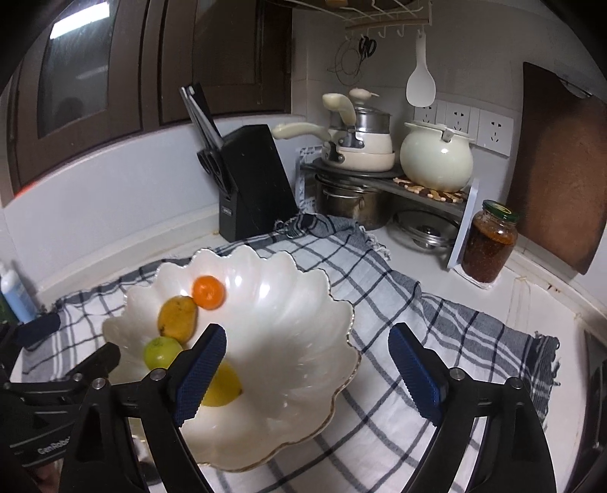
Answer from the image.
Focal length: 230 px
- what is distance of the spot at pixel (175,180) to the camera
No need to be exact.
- 41 cm
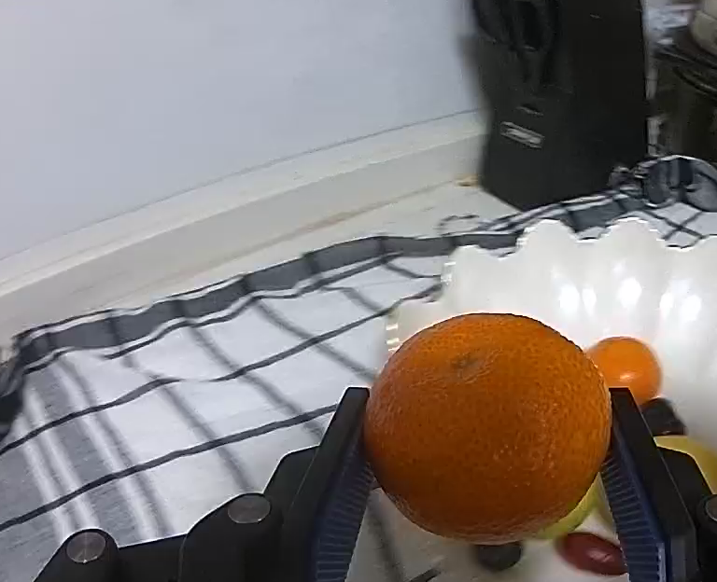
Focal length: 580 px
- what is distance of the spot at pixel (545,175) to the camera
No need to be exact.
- 46 cm
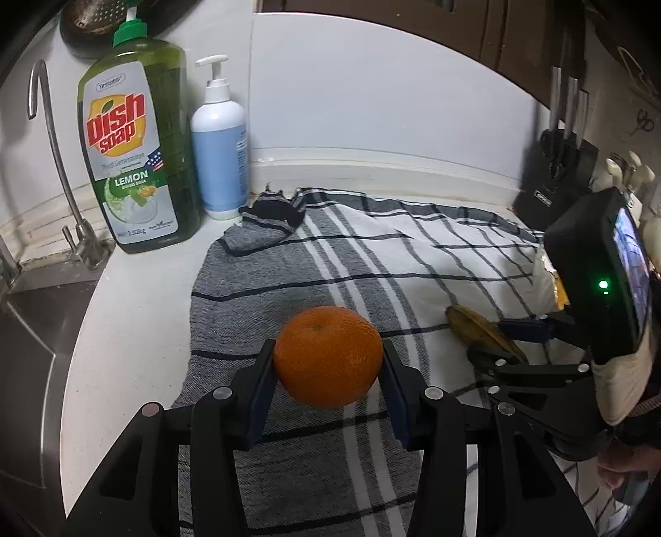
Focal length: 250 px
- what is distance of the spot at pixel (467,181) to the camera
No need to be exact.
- 36 cm
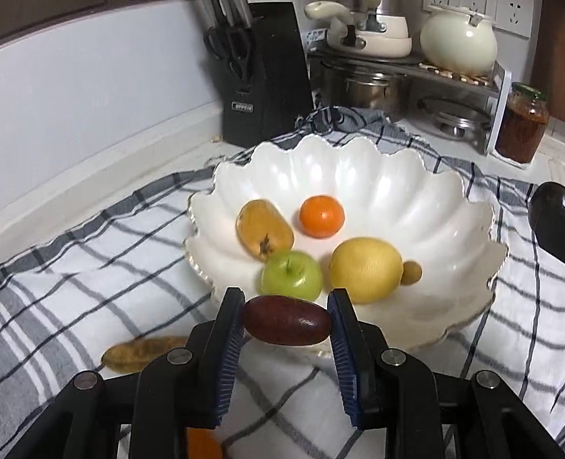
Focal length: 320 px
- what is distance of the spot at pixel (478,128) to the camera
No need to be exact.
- 50 cm
